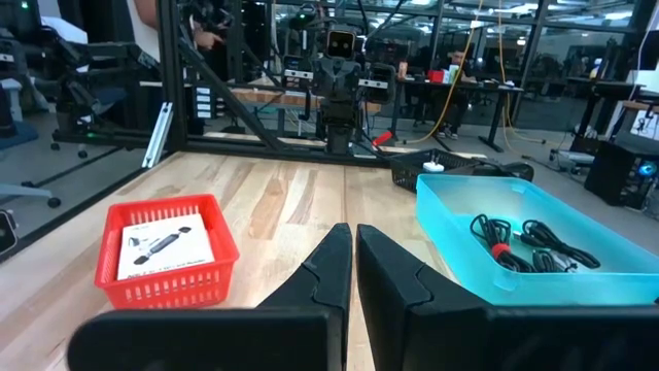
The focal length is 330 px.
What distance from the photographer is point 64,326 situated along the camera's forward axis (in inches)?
11.12

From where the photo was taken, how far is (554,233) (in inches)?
18.19

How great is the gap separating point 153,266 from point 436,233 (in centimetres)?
33.4

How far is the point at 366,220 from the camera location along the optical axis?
1.673 ft

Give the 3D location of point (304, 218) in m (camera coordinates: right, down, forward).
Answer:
(-0.035, 0.051, 0.496)

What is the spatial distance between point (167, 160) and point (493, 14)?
400.3cm

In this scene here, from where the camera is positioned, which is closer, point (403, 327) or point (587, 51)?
point (403, 327)

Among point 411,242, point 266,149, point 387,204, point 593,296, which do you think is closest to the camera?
point 593,296

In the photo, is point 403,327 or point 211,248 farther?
point 211,248

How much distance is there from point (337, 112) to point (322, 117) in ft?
0.109

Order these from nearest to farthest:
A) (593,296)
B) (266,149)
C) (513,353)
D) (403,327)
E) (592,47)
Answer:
(513,353) < (403,327) < (593,296) < (266,149) < (592,47)

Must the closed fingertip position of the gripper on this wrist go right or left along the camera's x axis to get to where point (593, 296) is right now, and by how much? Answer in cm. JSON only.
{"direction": "right", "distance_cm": 23.4}

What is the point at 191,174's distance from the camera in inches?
24.44

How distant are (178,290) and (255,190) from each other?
0.982 feet

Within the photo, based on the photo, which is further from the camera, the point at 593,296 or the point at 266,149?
the point at 266,149

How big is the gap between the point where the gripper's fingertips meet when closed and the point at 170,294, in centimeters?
24.4

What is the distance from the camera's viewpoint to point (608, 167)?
2.952 metres

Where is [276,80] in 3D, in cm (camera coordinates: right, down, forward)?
(-29.1, -58.2, 190.0)

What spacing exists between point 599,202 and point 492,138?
1393mm

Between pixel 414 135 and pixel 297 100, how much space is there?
2510mm

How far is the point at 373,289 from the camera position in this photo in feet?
0.272

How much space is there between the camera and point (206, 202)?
0.411 meters

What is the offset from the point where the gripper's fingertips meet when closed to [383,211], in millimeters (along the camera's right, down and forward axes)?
(78, 26, 428)

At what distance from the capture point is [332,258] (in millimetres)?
79

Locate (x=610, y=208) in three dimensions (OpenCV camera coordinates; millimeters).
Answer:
(2363, 207, 2785)

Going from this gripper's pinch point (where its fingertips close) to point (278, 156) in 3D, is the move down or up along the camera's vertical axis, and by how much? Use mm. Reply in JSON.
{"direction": "up", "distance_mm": 80}

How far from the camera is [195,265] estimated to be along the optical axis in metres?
0.288
